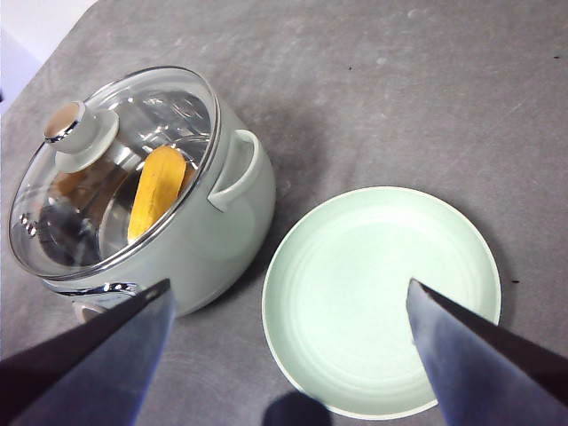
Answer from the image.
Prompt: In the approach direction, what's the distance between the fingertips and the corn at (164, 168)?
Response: Approx. 12.2 inches.

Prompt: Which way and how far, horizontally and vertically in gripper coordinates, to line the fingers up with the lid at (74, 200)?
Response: 9.2 inches left / 2.9 inches down.

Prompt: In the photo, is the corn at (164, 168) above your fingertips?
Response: Yes.

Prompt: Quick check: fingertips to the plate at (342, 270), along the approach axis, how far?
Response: Approx. 8.6 inches.

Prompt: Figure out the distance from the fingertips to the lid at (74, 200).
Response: Approx. 15.2 inches.

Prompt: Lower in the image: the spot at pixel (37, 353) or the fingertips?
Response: The spot at pixel (37, 353).

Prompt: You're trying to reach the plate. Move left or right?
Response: Right.

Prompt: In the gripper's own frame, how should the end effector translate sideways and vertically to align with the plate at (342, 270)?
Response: 1.9 inches right / 4.6 inches down.

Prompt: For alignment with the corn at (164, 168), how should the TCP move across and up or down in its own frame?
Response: 5.4 inches left / 1.6 inches down.

